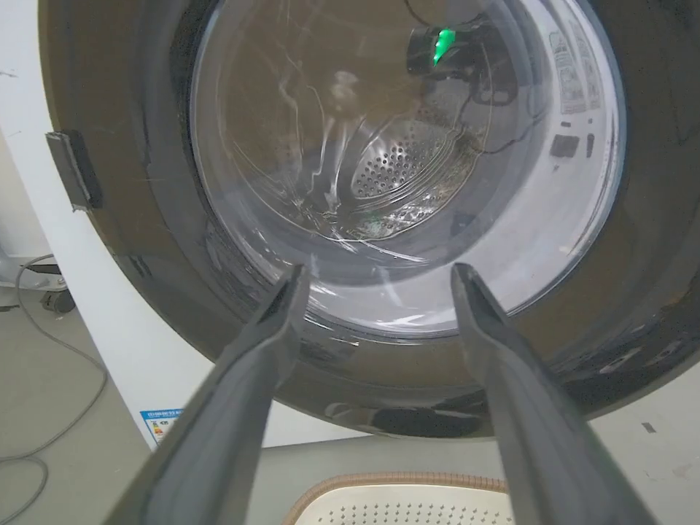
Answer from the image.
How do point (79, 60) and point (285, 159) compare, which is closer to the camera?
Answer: point (79, 60)
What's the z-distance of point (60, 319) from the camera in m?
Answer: 0.857 meters
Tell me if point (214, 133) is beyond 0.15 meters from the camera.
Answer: yes
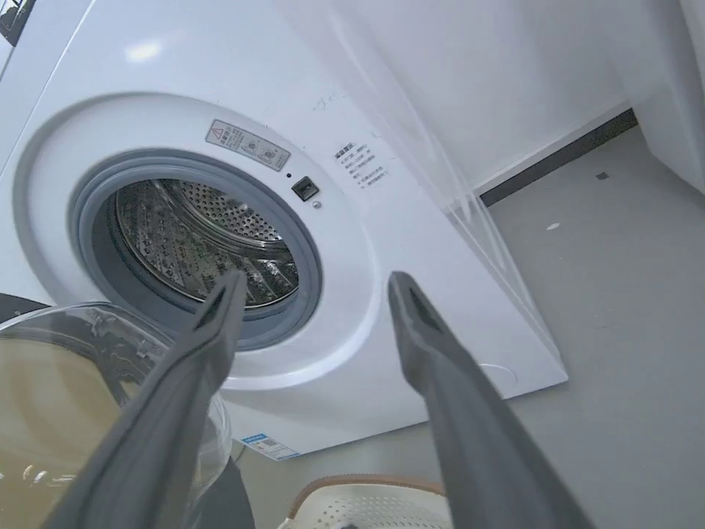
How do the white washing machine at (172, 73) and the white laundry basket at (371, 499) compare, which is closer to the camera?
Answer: the white washing machine
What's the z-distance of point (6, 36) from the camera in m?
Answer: 0.288 meters
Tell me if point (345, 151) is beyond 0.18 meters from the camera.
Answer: yes
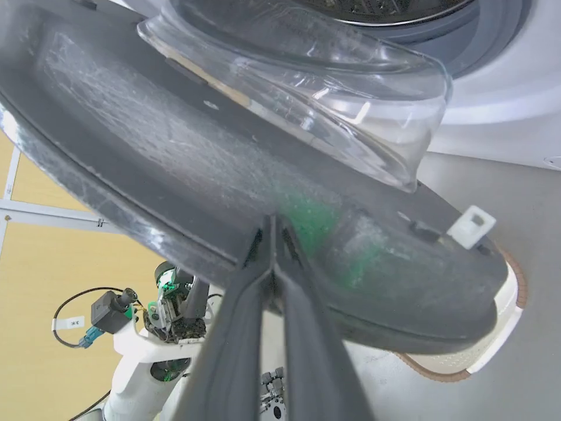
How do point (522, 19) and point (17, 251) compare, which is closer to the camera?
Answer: point (522, 19)
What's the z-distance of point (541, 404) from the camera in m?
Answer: 0.459 meters
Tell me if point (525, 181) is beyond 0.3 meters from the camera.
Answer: yes
